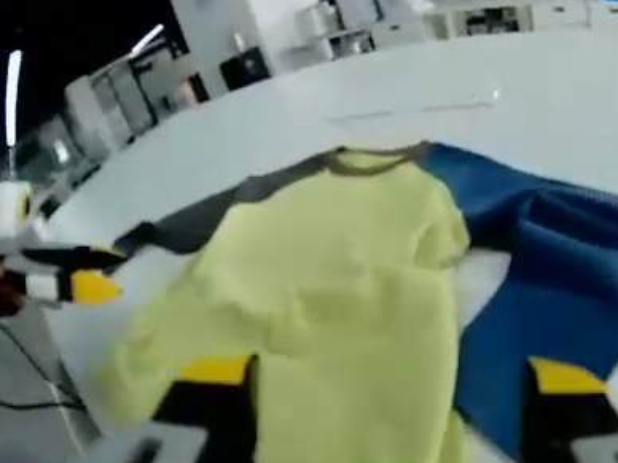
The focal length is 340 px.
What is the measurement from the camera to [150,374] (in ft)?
0.893

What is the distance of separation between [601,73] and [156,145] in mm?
1401

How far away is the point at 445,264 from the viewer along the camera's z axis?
0.227m

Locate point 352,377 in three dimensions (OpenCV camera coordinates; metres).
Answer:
(0.024, 0.093, 0.196)

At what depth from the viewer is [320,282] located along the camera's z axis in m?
0.269

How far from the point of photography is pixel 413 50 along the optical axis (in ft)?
2.913

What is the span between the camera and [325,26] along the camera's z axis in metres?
2.397

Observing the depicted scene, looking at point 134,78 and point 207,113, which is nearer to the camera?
point 207,113

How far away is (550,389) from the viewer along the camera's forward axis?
67 mm

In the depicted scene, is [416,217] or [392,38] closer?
[416,217]

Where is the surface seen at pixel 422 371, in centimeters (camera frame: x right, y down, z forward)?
(6.3, 8.4, 17.7)

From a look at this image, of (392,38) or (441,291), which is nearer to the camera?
(441,291)

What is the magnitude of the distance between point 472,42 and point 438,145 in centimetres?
67.2

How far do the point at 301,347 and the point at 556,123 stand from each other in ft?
1.255

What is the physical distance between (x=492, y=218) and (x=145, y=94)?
6863mm

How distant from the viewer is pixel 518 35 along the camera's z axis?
2.319 feet

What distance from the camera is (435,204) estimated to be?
0.908 feet

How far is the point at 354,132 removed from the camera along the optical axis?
0.505m

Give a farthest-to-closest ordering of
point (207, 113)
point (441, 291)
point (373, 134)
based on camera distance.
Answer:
point (207, 113)
point (373, 134)
point (441, 291)

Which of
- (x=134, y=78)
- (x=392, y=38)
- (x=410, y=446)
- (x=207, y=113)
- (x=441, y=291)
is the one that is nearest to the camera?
(x=410, y=446)

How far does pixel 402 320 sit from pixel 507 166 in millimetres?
201

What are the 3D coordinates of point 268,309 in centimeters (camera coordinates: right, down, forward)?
(-3.4, 6.3, 26.8)

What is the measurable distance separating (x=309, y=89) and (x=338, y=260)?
72.0cm
